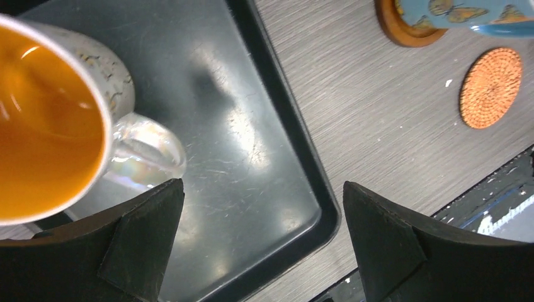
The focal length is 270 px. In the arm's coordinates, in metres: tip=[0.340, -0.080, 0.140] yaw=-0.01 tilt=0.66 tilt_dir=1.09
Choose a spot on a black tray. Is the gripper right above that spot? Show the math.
Black tray: at (191, 46)
Spot straight below the gripper: (221, 135)
Gap right in the picture ≈ -0.023 m
Gap up in the picture ≈ 0.080 m
Picture right, in the arm's axes = (cos(yaw), sin(yaw)) = (cos(-0.01), sin(-0.01)) = (1.000, -0.010)
Picture up, in the arm's axes = (-sin(yaw), cos(yaw)) = (0.010, 1.000)
Move = gap right × picture right + gap up × picture up = -0.023 × (1.000, -0.010) + 0.080 × (0.010, 1.000) = (-0.022, 0.080) m
Target = tip + move = (0.340, -0.080) + (-0.022, 0.080) = (0.318, 0.000) m
Distance to move = √((-0.022)² + 0.080²) = 0.083 m
Lined up (within 0.02 m)? 0.083 ≥ 0.02, so no
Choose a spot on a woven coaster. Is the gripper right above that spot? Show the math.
Woven coaster: at (492, 81)
Spot straight below the gripper: (221, 135)
Gap right in the picture ≈ 0.361 m
Gap up in the picture ≈ 0.047 m
Picture right, in the arm's axes = (cos(yaw), sin(yaw)) = (cos(-0.01), sin(-0.01)) = (1.000, -0.010)
Picture up, in the arm's axes = (-sin(yaw), cos(yaw)) = (0.010, 1.000)
Move = gap right × picture right + gap up × picture up = 0.361 × (1.000, -0.010) + 0.047 × (0.010, 1.000) = (0.361, 0.043) m
Target = tip + move = (0.340, -0.080) + (0.361, 0.043) = (0.701, -0.037) m
Distance to move = √(0.361² + 0.043²) = 0.364 m
Lined up (within 0.02 m)? 0.364 ≥ 0.02, so no
